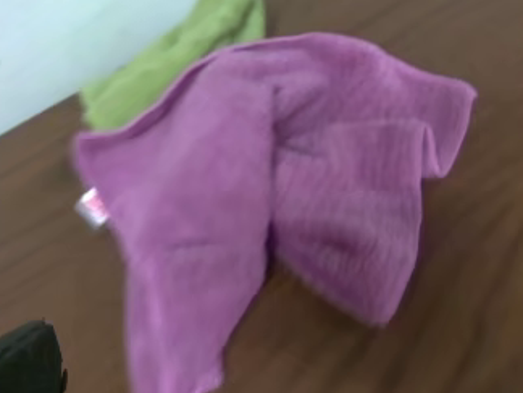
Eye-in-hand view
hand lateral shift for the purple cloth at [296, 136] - Left 8 mm.
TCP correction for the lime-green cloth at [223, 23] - Left 59 mm / up 13 mm.
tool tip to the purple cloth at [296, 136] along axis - 226 mm.
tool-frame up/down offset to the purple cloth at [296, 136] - Down 43 mm.
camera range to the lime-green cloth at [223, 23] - 357 mm.
